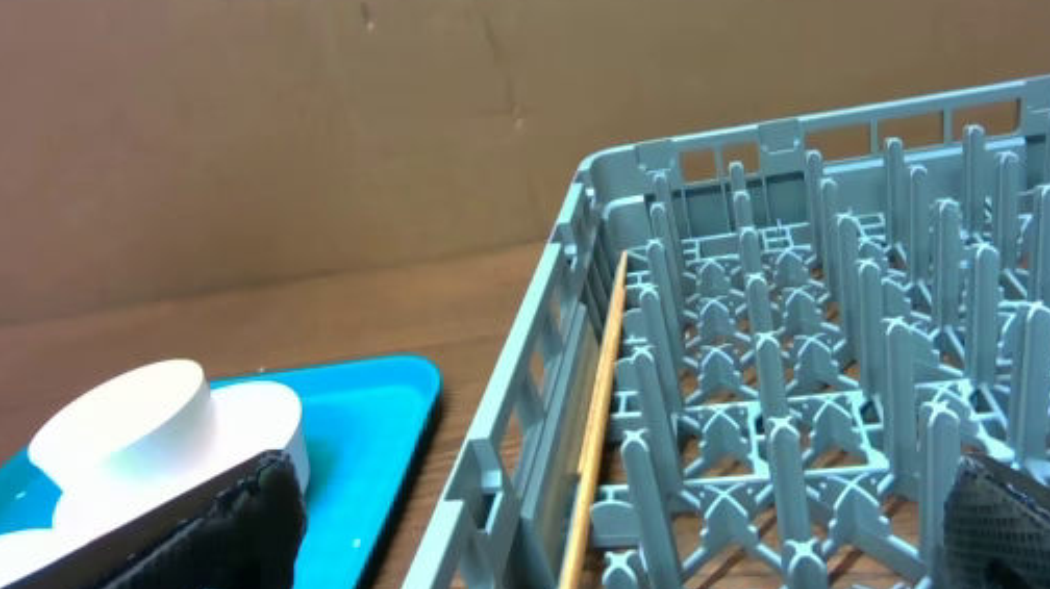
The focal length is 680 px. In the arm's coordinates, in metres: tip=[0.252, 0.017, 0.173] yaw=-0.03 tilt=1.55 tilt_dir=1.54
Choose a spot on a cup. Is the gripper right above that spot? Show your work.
Cup: pixel (148, 431)
Going straight down, the gripper lands: below the image
Error right in the image ≈ -0.246 m
Error up in the image ≈ 0.172 m
Image right, in the arm's axes = (cos(yaw), sin(yaw)) = (cos(-0.03), sin(-0.03)) = (1.000, -0.030)
Image up, in the arm's axes = (-sin(yaw), cos(yaw)) = (0.030, 1.000)
Move = error right × image right + error up × image up = -0.246 × (1.000, -0.030) + 0.172 × (0.030, 1.000) = (-0.241, 0.179) m
Target = tip + move = (0.252, 0.017) + (-0.241, 0.179) = (0.011, 0.196) m
Distance to move = √((-0.241)² + 0.179²) = 0.300 m
Lined up (within 0.02 m)? 0.300 ≥ 0.02, so no
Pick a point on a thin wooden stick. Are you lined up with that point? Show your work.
Thin wooden stick: pixel (594, 413)
Going straight down, the gripper lands: below the image
Error right in the image ≈ -0.047 m
Error up in the image ≈ 0.212 m
Image right, in the arm's axes = (cos(yaw), sin(yaw)) = (cos(-0.03), sin(-0.03)) = (1.000, -0.030)
Image up, in the arm's axes = (-sin(yaw), cos(yaw)) = (0.030, 1.000)
Move = error right × image right + error up × image up = -0.047 × (1.000, -0.030) + 0.212 × (0.030, 1.000) = (-0.041, 0.213) m
Target = tip + move = (0.252, 0.017) + (-0.041, 0.213) = (0.211, 0.230) m
Distance to move = √((-0.041)² + 0.213²) = 0.217 m
Lined up (within 0.02 m)? 0.217 ≥ 0.02, so no
